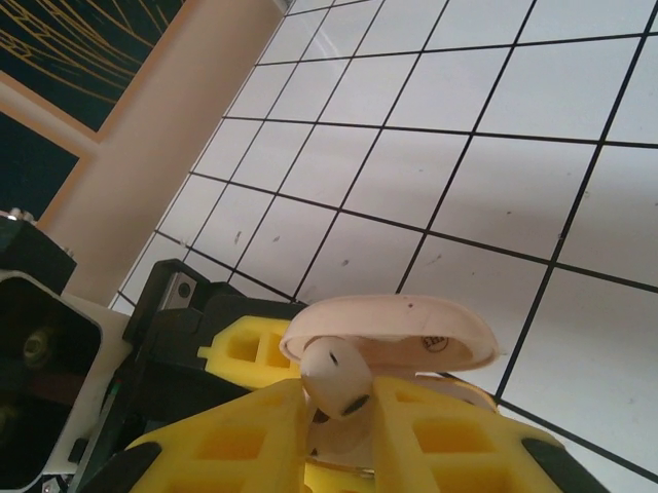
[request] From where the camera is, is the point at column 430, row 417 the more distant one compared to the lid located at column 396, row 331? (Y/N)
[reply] N.
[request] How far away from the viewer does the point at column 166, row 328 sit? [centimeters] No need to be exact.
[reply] About 13 centimeters from the camera.
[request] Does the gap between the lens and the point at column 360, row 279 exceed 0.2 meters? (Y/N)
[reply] Y.
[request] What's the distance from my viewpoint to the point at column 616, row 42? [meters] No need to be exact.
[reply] Somewhere near 0.32 meters.
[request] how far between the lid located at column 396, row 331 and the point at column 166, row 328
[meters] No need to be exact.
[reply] roughly 0.08 meters
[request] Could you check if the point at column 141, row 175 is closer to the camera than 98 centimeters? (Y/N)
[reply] Y.
